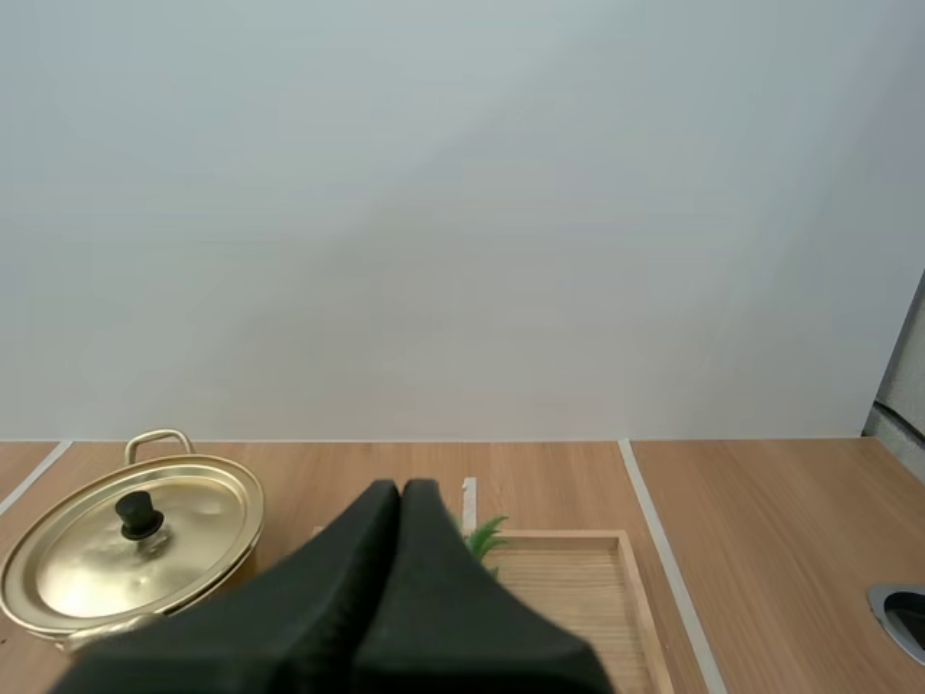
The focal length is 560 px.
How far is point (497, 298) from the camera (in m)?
0.53
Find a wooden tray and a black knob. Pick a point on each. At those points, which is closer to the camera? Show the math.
Wooden tray: at (575, 577), depth ≈ 43.9 cm
Black knob: at (142, 521), depth ≈ 39.3 cm
Comparison: 39.3 < 43.9
Closer: black knob
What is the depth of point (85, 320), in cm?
55.0
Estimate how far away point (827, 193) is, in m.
0.47
